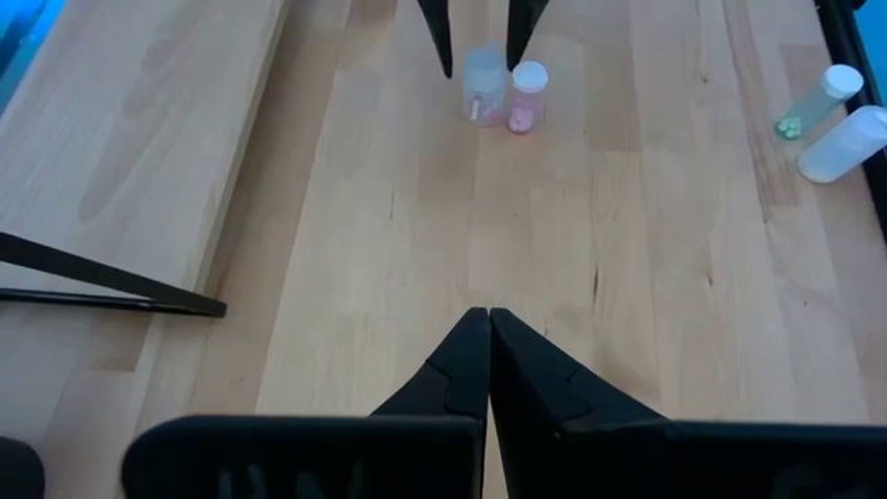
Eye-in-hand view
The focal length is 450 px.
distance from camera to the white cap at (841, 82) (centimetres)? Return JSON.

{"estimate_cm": 33.7}

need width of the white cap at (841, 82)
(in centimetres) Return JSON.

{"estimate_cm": 2.7}

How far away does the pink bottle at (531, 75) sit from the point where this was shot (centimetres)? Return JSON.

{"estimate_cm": 34.1}

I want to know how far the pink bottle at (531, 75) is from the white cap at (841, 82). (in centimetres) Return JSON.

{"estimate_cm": 23.6}

